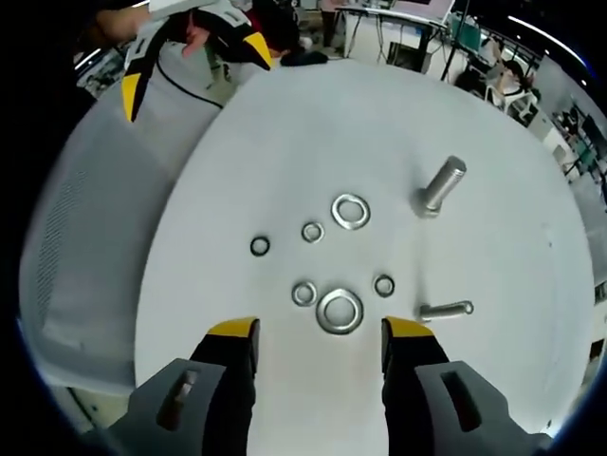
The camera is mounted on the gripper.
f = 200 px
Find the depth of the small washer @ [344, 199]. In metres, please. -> about 0.181m
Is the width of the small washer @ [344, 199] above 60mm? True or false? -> false
